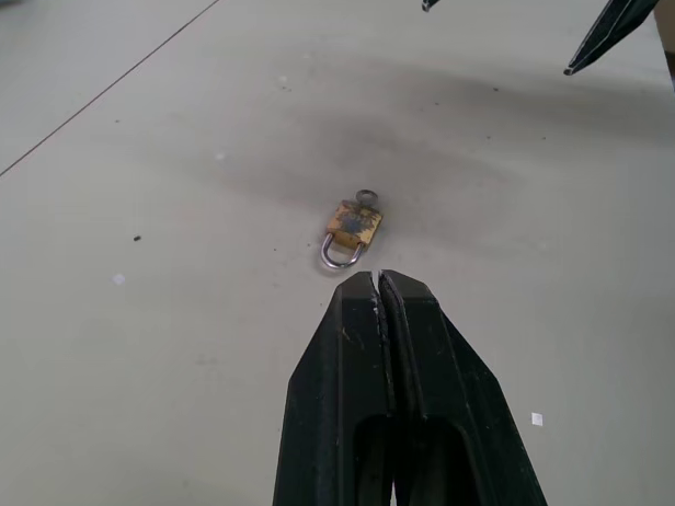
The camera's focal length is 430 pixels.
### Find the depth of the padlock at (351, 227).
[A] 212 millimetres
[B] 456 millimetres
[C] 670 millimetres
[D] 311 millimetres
[A] 212 millimetres

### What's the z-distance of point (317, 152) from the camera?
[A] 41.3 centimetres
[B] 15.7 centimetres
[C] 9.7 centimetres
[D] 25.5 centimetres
[D] 25.5 centimetres

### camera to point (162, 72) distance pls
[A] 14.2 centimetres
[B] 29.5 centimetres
[B] 29.5 centimetres

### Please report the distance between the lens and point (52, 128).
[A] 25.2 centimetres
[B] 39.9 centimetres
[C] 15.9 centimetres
[A] 25.2 centimetres

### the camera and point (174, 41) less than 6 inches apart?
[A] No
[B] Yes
[A] No

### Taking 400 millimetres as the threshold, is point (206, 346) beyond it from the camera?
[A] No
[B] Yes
[A] No

